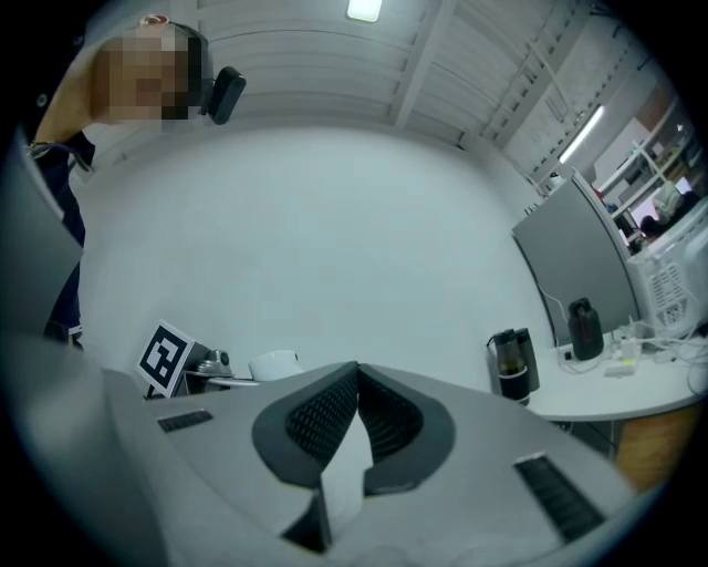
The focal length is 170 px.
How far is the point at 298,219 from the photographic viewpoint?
545 millimetres

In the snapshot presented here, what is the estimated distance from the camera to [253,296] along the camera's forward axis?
418 millimetres

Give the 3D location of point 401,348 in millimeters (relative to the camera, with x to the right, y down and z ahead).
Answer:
(124, 188, 437)

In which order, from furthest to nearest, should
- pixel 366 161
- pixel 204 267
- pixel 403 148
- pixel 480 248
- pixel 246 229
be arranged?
pixel 403 148 > pixel 366 161 > pixel 480 248 > pixel 246 229 > pixel 204 267

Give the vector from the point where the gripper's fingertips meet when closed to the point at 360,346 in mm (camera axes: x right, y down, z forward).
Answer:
(17, 118, 314)

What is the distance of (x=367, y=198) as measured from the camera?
2.140 feet

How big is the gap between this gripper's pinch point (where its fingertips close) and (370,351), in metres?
0.342

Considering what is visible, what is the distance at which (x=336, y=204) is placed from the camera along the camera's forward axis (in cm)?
60.7

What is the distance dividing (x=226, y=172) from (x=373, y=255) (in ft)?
2.672

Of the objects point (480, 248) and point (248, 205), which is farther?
point (480, 248)

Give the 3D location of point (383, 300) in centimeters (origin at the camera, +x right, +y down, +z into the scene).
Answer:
(8.0, 5.9, 48.3)

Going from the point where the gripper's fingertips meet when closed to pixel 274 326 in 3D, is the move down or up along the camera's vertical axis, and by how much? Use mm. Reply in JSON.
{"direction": "down", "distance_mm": 65}

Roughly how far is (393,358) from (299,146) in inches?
42.87

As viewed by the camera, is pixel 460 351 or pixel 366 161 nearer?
pixel 460 351

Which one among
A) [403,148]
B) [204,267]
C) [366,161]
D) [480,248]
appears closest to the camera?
[204,267]

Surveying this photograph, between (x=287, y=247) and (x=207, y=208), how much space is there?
0.425 metres

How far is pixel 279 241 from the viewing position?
1.632ft

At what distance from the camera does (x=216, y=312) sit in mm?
377

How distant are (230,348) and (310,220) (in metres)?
0.459

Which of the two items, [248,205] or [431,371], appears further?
[248,205]

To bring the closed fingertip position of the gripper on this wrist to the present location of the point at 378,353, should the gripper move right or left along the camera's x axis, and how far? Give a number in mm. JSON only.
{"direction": "right", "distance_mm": 67}

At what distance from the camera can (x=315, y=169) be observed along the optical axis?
2.233 feet

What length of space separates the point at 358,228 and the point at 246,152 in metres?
0.810

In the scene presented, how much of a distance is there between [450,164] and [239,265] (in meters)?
1.525

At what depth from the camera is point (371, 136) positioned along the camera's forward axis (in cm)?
96.5

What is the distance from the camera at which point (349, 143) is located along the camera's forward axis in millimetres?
857

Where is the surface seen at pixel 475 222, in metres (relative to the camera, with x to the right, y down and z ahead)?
(0.650, -0.321, 0.774)
